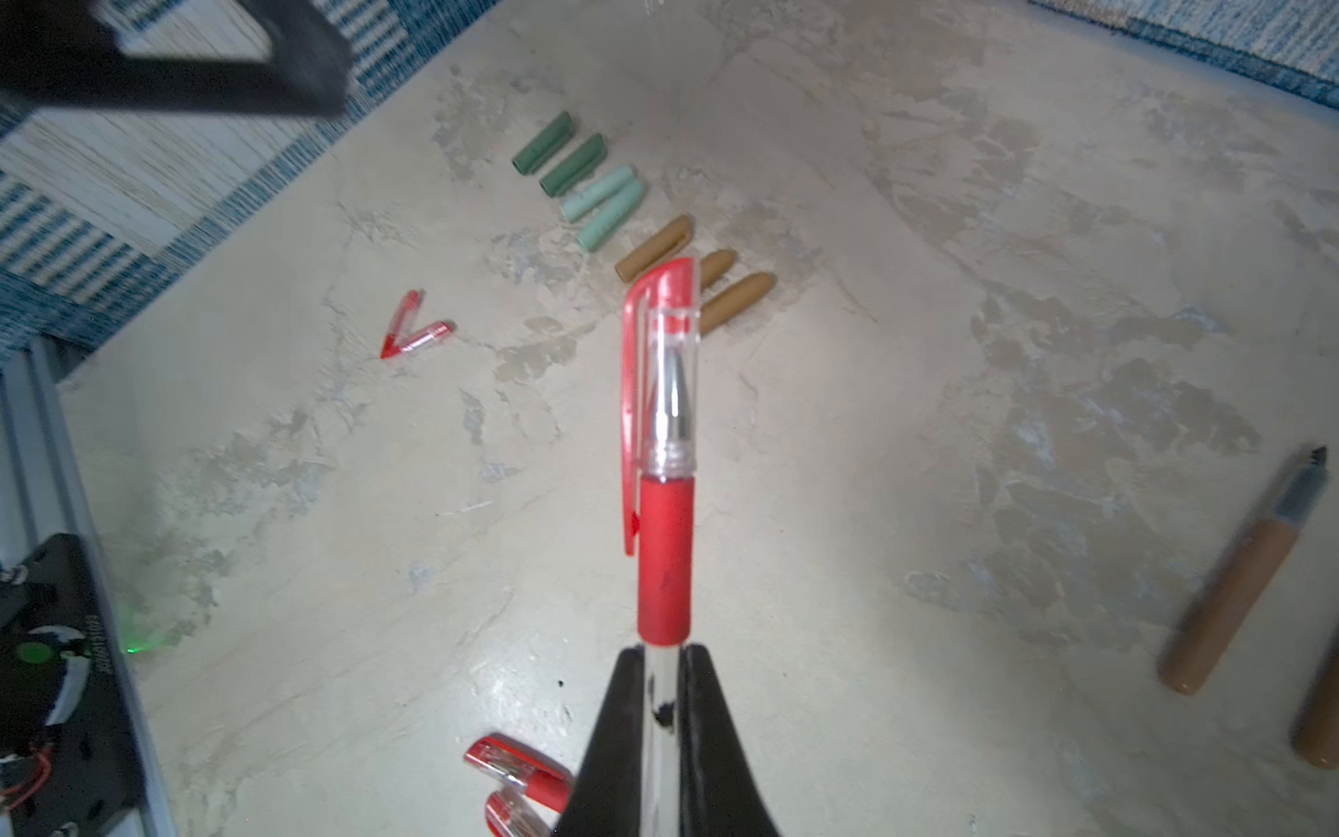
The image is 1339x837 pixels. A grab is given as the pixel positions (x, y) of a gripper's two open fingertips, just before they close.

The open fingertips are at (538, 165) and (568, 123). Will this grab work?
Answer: No

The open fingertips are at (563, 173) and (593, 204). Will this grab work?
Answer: No

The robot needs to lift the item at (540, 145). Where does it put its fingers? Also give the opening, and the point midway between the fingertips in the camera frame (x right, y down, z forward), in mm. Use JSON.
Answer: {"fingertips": [[504, 183], [583, 112]], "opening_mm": 84, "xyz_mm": [-94, -197, 375]}

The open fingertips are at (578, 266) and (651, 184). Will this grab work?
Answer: Yes

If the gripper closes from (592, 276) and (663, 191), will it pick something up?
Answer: No

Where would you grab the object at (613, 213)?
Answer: [[578, 264], [651, 186]]

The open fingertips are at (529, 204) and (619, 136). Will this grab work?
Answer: Yes

